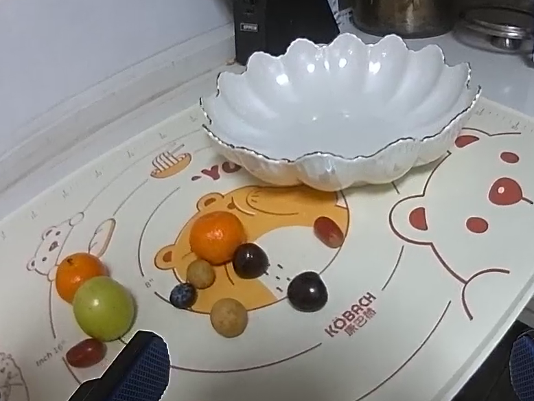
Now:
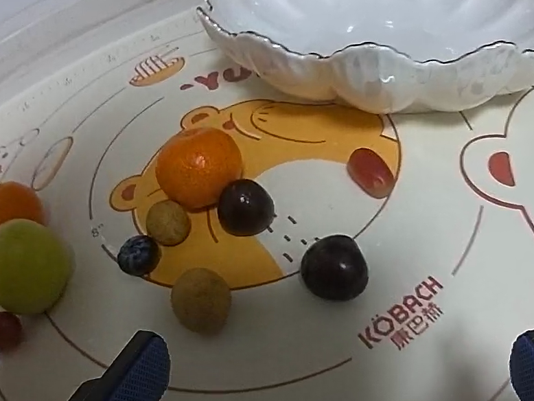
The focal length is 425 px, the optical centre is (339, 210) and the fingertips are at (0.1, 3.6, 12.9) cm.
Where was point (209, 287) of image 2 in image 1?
[234, 309]
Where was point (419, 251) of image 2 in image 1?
[361, 278]
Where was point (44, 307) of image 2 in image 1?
[119, 335]
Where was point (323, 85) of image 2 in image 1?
[292, 177]
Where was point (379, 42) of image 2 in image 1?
[323, 150]
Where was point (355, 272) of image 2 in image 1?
[319, 293]
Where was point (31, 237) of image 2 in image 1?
[112, 288]
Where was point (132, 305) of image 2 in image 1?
[181, 326]
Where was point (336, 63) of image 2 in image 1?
[298, 165]
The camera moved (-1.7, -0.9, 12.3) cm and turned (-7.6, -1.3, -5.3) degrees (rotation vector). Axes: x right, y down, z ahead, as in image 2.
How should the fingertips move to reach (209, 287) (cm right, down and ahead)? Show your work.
Match in image 1: (234, 309)
Lens distortion: small
Without the rotation = (234, 309) rotated by (7.6, 1.3, 5.3) degrees = (240, 241)
Parallax in y = 241 - 287 = -46 px
Pixels from centre = 241 - 210 = 31 px
Depth = (focal length × move down - pixels from centre × move ahead) / parallax = (425 × (-0.9) - 31 × 12.3) / (-46) = (-382.5 - 381.3) / (-46) = -763.8 / (-46) = 16.6 cm
Right of the camera ≈ -5.3 cm
Down from the camera ≈ 3.1 cm
From the fingertips = (right, down, depth) - fingertips = (-5.3, 3.1, 16.6) - (0.1, 3.6, 12.9) = (-5.4, -0.5, 3.7) cm
Between the fingers? no
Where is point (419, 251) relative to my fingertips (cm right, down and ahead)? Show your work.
Match in image 1: (361, 278)
Lens distortion: small
Without the rotation = (361, 278) rotated by (7.6, 1.3, 5.3) degrees = (367, 223)
Parallax in x = 367 - 419 = -52 px
Pixels from centre = 367 - 339 = 28 px
Depth = (focal length × move right - pixels from centre × move ahead) / parallax = (425 × (-1.7) - 28 × 12.3) / (-52) = (-722.5 - 344.4) / (-52) = -1066.9 / (-52) = 20.5 cm
Right of the camera = (x - centre x) × depth / focal length = (419 - 339) × 20.5 / 425 = 3.9 cm
Down from the camera = (y - centre y) × depth / focal length = (251 - 210) × 20.5 / 425 = 2.0 cm
From the fingertips = (right, down, depth) - fingertips = (3.9, 2.0, 20.5) - (0.1, 3.6, 12.9) = (3.8, -1.6, 7.6) cm
Between the fingers? no
